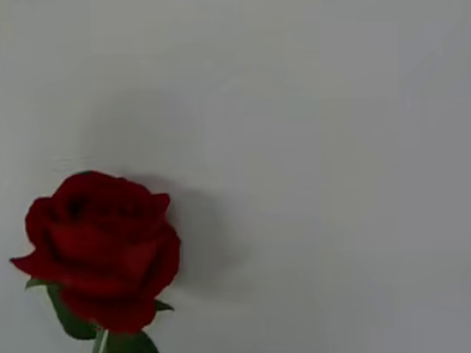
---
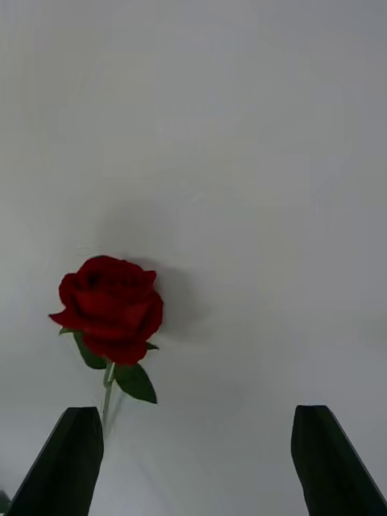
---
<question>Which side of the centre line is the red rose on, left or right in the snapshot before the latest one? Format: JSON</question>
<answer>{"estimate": "left"}</answer>
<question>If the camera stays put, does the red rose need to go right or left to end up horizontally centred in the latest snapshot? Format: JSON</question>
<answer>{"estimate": "right"}</answer>
